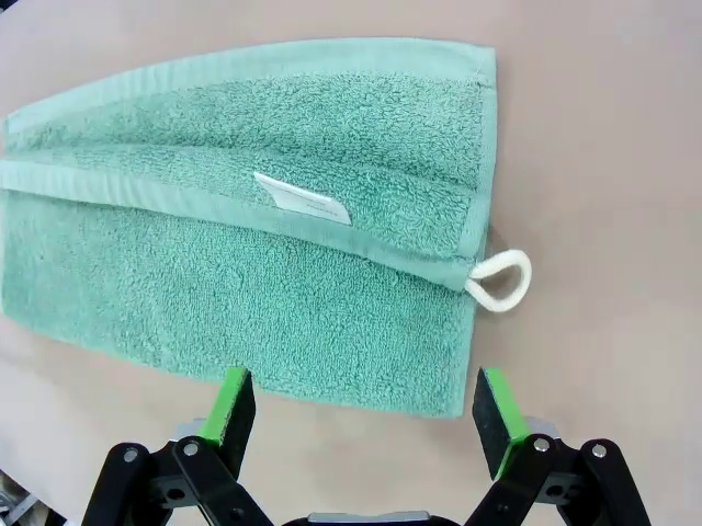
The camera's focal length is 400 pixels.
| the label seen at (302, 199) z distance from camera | 6.3 in |
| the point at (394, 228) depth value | 6.1 in |
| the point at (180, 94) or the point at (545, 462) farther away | the point at (180, 94) |
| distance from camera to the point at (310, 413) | 8.3 in |
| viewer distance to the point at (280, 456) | 8.8 in |
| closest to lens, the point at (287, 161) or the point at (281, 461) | the point at (287, 161) |
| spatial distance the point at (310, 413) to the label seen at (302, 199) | 4.7 in |
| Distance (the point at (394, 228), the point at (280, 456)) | 6.3 in |
